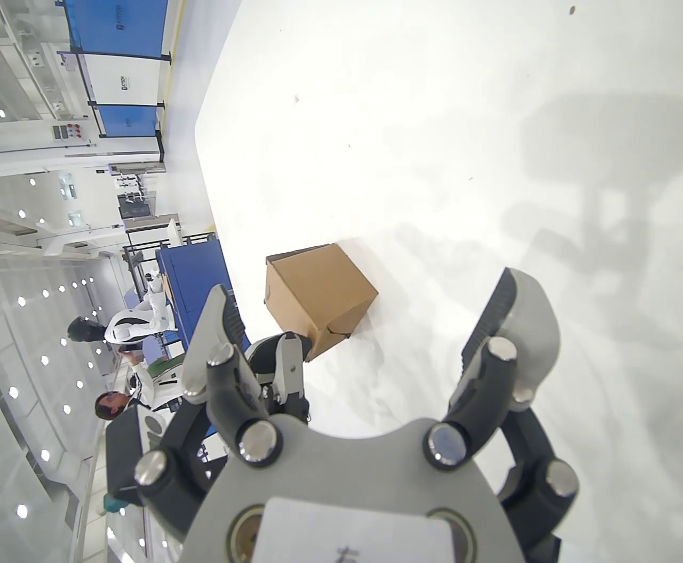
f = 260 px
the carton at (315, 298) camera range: 23.5 centimeters
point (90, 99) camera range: 350.6 centimeters
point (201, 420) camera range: 7.4 centimeters
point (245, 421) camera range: 6.3 centimeters
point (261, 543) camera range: 4.0 centimeters
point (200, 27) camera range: 236.7 centimeters
